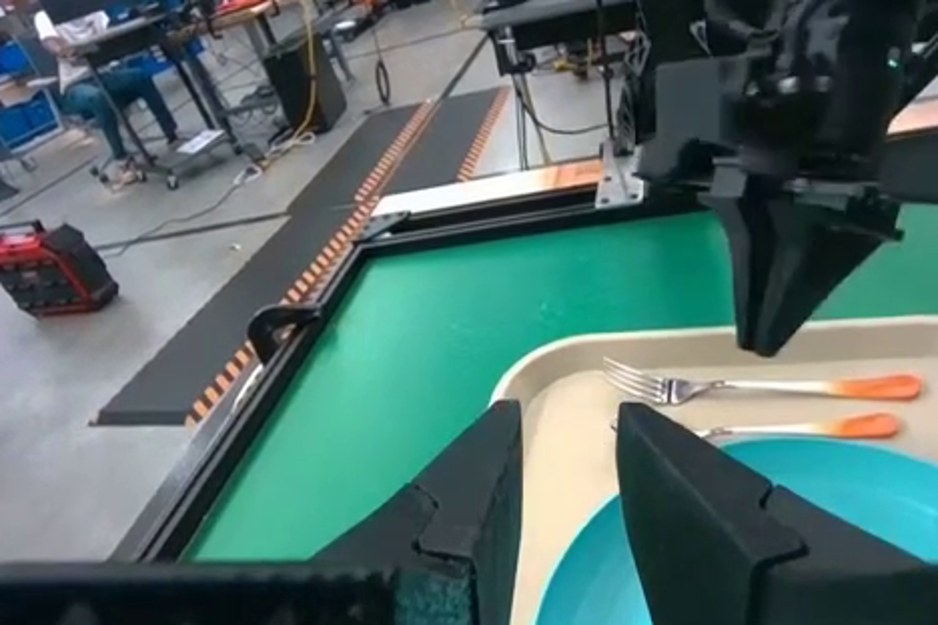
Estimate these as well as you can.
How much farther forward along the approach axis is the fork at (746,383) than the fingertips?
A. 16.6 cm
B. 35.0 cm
B.
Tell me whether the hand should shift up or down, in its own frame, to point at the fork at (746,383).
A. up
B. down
B.
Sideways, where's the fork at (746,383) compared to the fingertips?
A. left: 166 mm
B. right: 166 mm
B.
